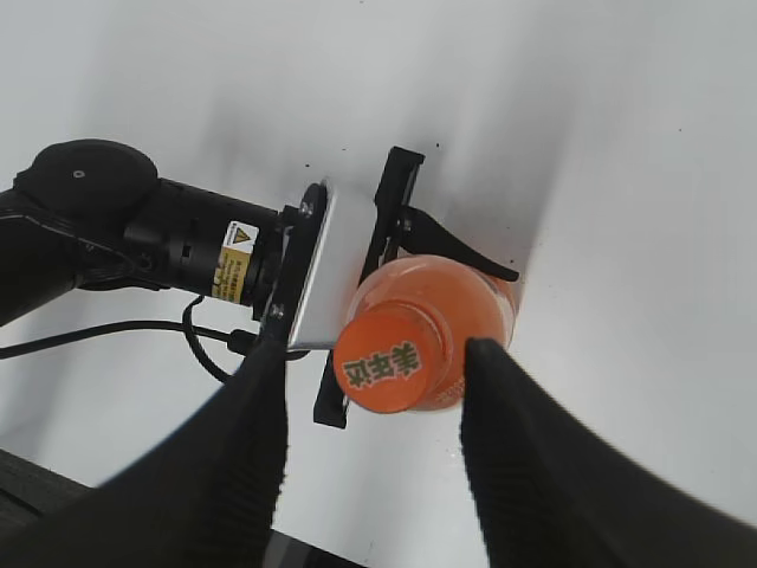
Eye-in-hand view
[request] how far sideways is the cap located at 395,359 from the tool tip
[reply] right by 0.6 centimetres
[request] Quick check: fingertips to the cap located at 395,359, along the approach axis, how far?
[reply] 2.8 centimetres
